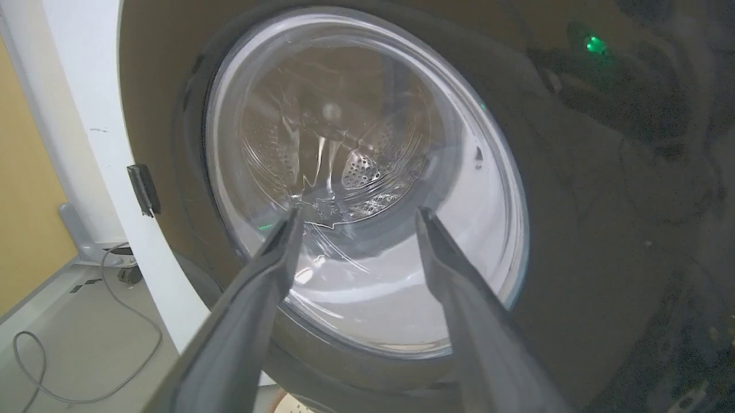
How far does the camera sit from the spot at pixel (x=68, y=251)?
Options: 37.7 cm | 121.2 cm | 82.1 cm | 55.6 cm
82.1 cm
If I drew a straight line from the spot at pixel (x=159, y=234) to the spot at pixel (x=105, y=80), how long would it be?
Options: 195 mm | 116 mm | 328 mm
195 mm
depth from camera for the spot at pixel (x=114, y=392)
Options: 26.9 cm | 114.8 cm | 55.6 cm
55.6 cm
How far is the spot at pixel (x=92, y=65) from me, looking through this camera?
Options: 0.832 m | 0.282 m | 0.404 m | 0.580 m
0.282 m
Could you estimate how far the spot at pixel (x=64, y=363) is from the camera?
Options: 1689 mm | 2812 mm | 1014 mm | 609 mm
609 mm
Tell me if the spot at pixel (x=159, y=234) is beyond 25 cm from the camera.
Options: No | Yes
Yes
